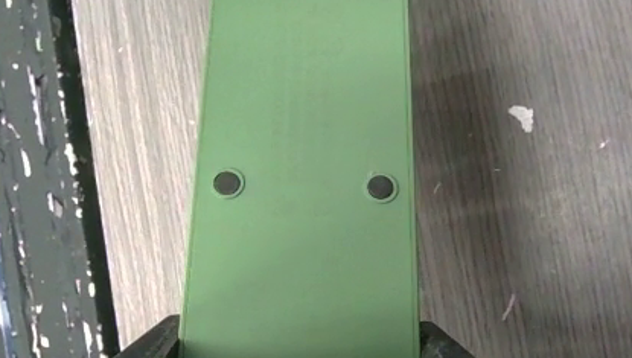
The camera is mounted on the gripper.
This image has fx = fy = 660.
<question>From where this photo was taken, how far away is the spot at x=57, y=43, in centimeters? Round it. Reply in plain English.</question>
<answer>The range from the camera to the spot at x=57, y=43 is 32cm.</answer>
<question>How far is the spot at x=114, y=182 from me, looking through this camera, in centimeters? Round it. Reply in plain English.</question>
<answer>The depth of the spot at x=114, y=182 is 30cm.</answer>
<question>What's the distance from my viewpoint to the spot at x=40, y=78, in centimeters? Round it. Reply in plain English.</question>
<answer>From the lens, the spot at x=40, y=78 is about 33cm away.</answer>
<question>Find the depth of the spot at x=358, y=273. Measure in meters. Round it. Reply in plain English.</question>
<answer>The spot at x=358, y=273 appears at a camera distance of 0.13m.</answer>
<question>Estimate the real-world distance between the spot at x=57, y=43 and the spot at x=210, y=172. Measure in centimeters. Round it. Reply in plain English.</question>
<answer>The segment joining the spot at x=57, y=43 and the spot at x=210, y=172 has a length of 22cm.</answer>
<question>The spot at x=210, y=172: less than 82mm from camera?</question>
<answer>No</answer>
